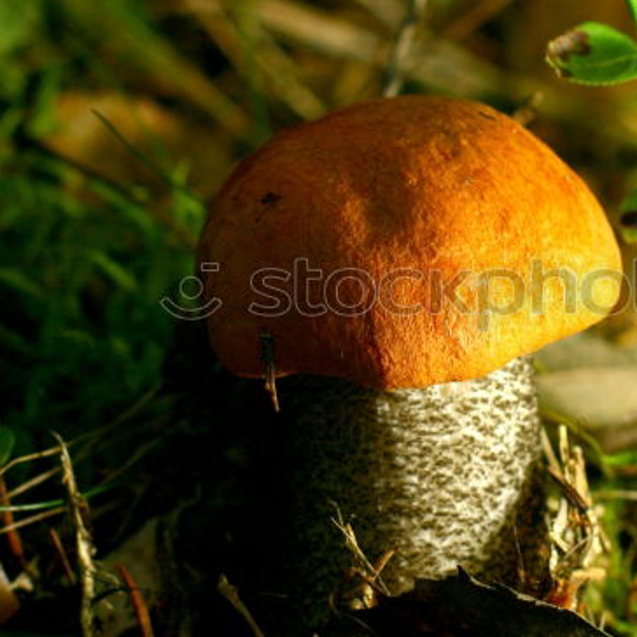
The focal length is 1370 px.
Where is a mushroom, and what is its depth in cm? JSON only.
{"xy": [403, 324], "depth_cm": 21.5}
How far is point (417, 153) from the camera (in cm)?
22.3
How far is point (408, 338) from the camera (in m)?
0.215
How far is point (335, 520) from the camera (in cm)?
24.7
